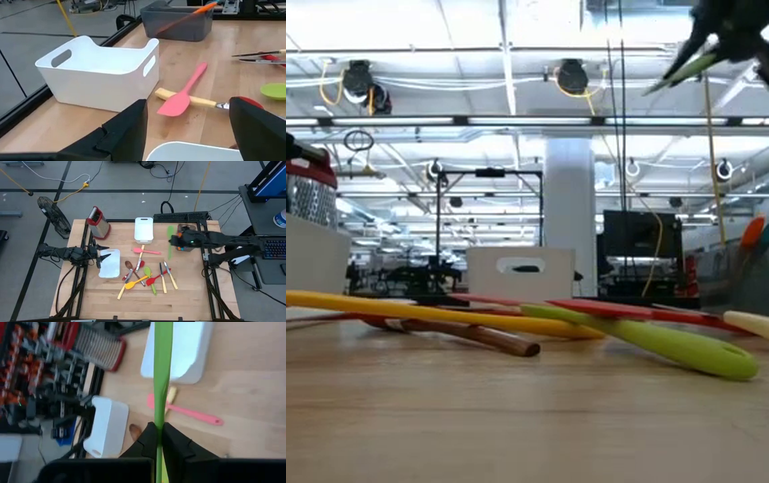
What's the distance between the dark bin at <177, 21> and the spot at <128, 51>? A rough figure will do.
Looks like 20 centimetres.
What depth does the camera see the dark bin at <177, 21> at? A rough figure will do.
55 centimetres from the camera.
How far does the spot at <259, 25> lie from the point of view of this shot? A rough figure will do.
It's roughly 58 centimetres from the lens.
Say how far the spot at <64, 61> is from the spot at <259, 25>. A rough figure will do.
approx 53 centimetres
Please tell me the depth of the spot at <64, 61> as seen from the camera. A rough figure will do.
Maybe 45 centimetres.
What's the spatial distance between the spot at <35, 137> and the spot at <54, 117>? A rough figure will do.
It's about 4 centimetres.
